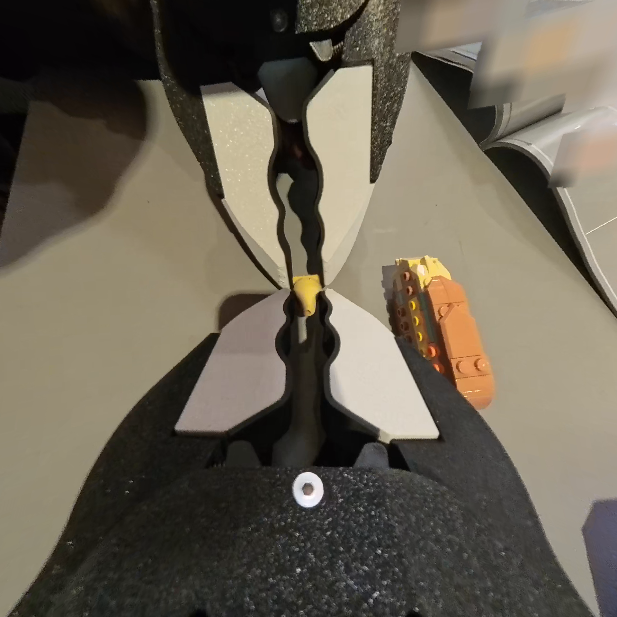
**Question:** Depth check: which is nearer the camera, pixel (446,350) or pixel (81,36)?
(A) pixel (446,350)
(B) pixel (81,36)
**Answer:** A

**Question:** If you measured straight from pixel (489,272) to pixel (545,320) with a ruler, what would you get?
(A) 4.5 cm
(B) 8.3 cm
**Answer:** A

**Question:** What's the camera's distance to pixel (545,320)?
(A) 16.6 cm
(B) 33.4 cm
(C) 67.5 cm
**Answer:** A

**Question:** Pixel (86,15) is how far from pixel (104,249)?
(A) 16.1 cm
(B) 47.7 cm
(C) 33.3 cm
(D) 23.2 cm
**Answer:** A

